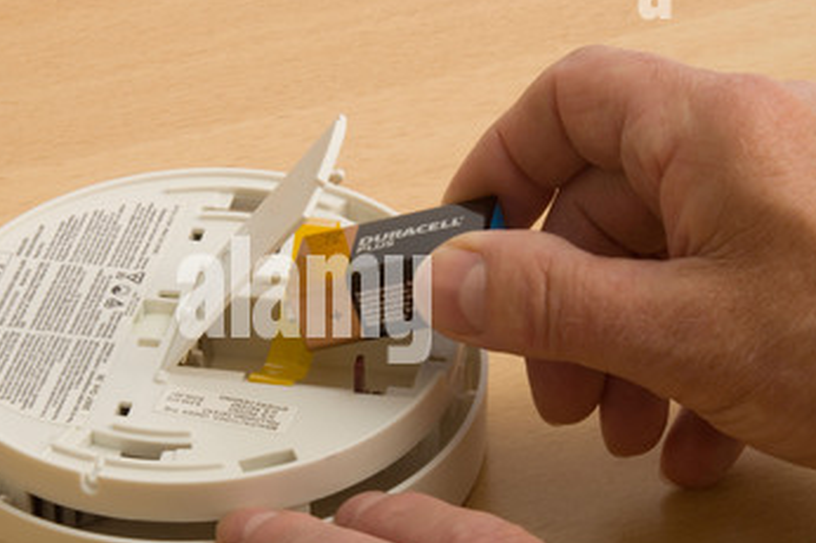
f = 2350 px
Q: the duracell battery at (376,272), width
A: Around 2.7 cm, I'd say.
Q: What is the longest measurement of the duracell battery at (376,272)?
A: Best guess, 5.2 cm.
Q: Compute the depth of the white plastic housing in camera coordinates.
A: Somewhere near 51.3 cm.
